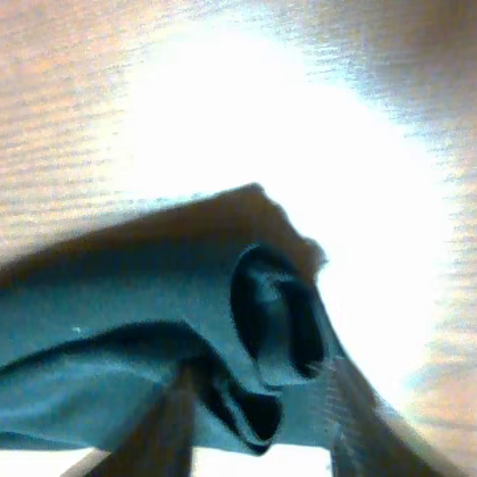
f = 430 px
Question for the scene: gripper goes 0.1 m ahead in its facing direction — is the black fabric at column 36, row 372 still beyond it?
no
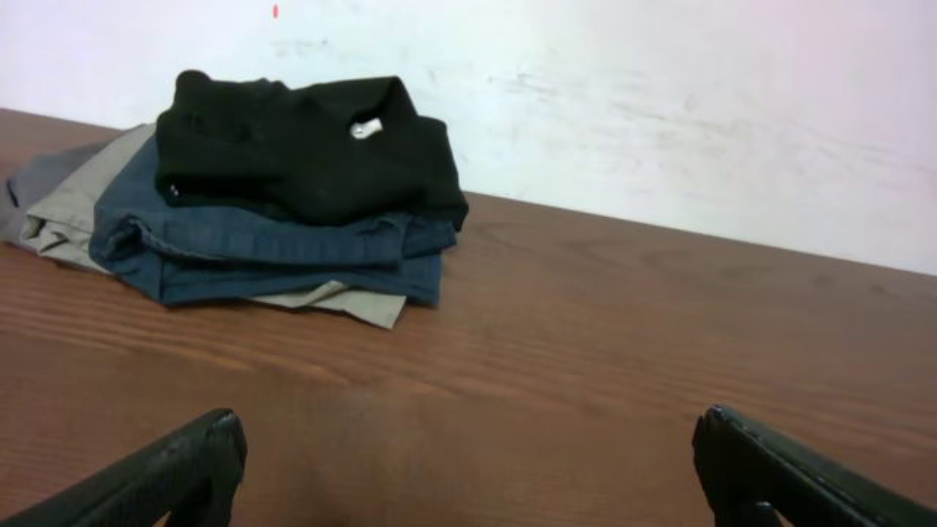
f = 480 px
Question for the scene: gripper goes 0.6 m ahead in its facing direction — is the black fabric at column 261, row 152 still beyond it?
no
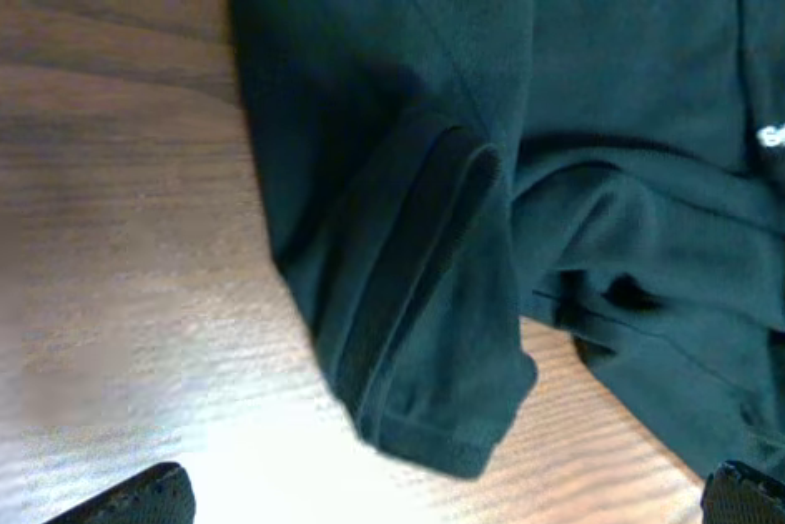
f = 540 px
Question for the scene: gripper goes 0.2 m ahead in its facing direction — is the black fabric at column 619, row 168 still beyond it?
no
